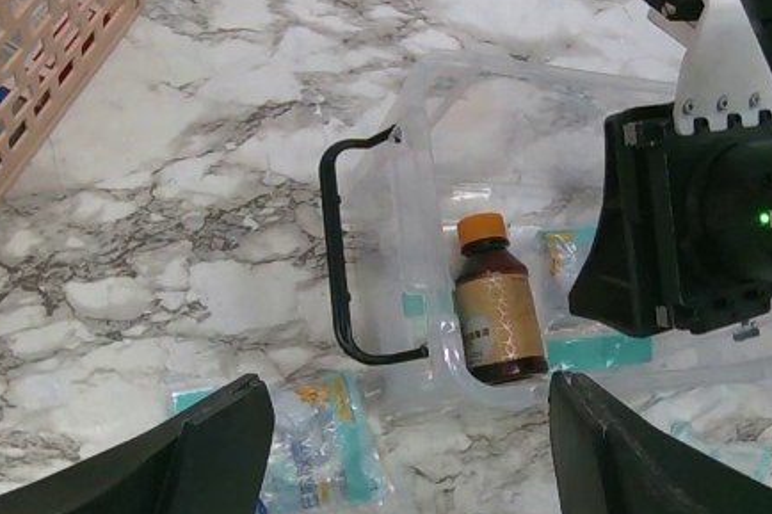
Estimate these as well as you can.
Distance from the fingertips to the brown bottle: 24.6 cm.
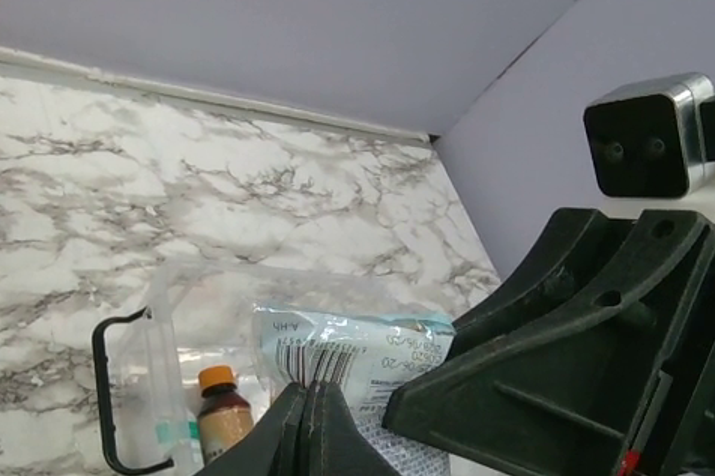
Distance from the fingertips to the barcode: 0.9 cm.
